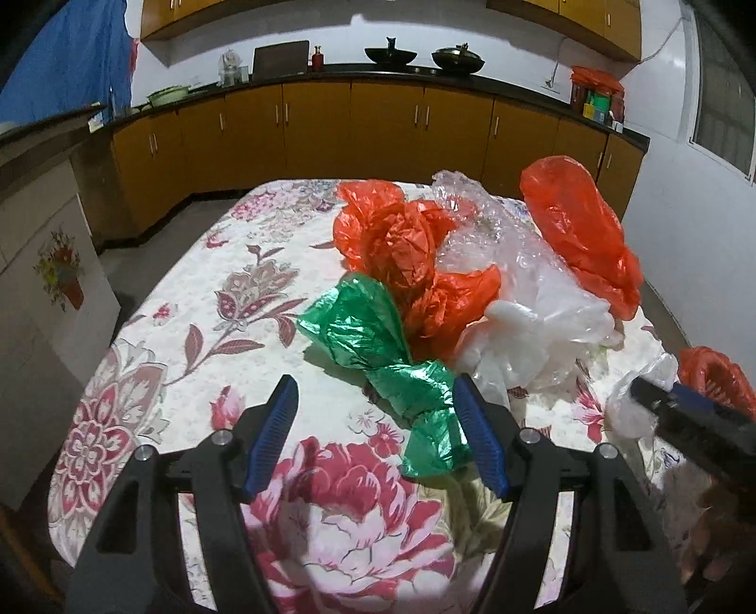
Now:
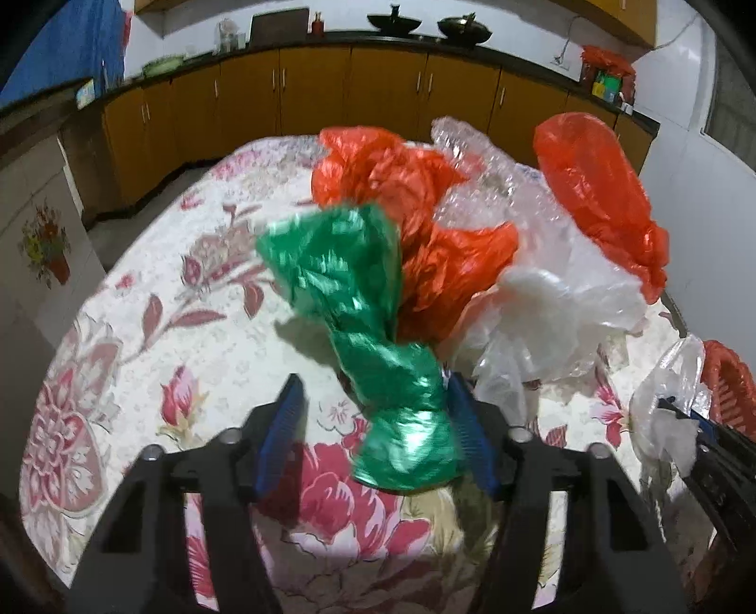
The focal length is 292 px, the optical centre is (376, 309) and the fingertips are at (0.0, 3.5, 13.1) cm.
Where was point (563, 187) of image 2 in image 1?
[546, 224]
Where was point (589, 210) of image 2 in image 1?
[569, 243]
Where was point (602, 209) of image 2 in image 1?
[580, 242]
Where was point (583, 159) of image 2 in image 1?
[563, 198]
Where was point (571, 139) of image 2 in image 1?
[552, 181]
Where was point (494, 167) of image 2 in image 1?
[485, 214]
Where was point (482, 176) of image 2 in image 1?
[475, 223]
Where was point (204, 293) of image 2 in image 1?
[242, 325]
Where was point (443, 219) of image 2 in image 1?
[443, 262]
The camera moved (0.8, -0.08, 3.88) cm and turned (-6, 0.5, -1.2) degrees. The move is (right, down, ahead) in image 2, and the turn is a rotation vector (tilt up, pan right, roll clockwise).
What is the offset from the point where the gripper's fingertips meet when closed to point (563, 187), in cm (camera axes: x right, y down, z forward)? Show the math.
Same point in image 1: (546, 224)
Lens distortion: too large to triangulate
Depth by eye ≈ 19.4 cm
Right of the camera ≈ 15.9 cm
Down from the camera ≈ -10.3 cm
From the fingertips = (right, down, depth) − fingertips = (15.9, -10.3, 19.4) − (0.0, 3.5, 13.1) = (15.9, -13.8, 6.3) cm
Would closing now pinch that exact spot? no
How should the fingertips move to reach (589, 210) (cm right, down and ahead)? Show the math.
Same point in image 1: (569, 243)
Lens distortion: too large to triangulate
Depth by eye ≈ 17.7 cm
Right of the camera ≈ 17.0 cm
Down from the camera ≈ -7.9 cm
From the fingertips = (right, down, depth) − fingertips = (17.0, -7.9, 17.7) − (0.0, 3.5, 13.1) = (17.0, -11.4, 4.6) cm
Would closing now pinch that exact spot? no
